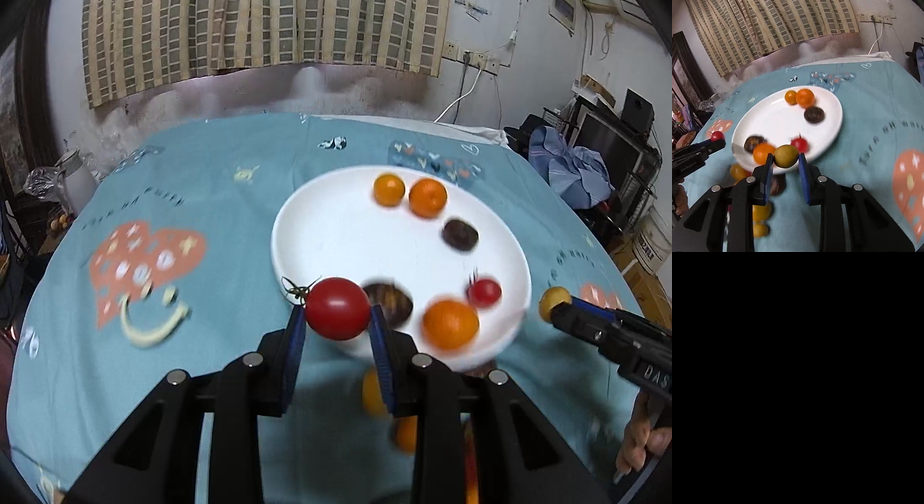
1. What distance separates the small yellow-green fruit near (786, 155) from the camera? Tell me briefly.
Around 12.0 cm.
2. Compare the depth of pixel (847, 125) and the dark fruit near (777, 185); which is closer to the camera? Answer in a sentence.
The dark fruit near (777, 185) is in front.
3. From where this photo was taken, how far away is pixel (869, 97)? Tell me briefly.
Roughly 21.7 cm.
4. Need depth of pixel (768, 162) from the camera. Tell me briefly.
Roughly 9.9 cm.
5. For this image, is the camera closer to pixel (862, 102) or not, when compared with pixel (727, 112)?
Yes.
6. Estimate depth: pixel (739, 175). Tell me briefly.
Roughly 18.0 cm from the viewpoint.
